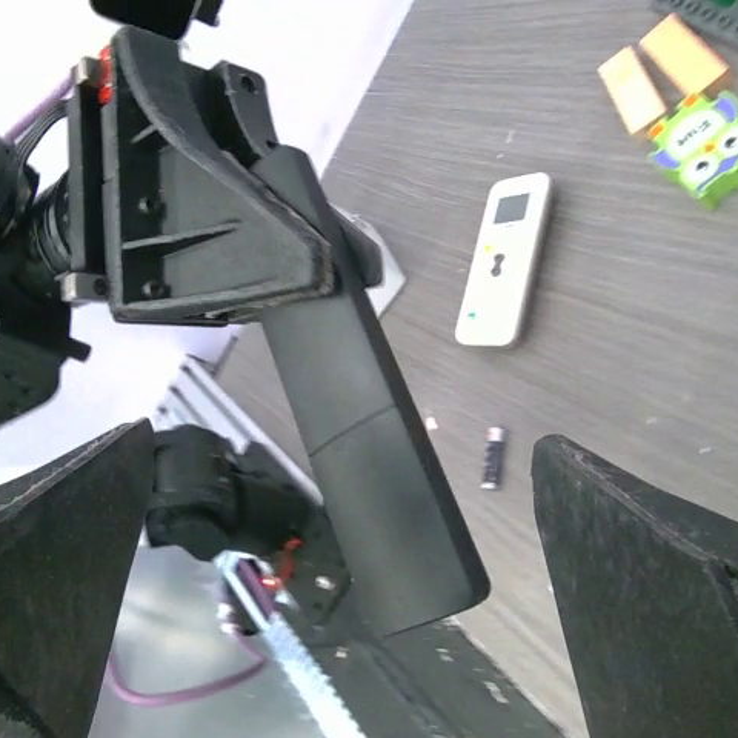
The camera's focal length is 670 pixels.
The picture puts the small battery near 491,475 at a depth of 17.4 inches.
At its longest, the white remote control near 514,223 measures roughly 5.1 inches.
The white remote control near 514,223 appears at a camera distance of 18.7 inches.
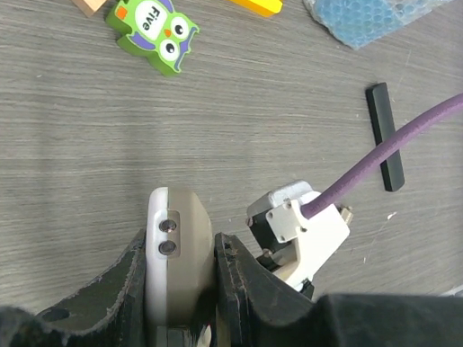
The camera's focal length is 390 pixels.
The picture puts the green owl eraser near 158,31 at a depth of 12.2 inches.
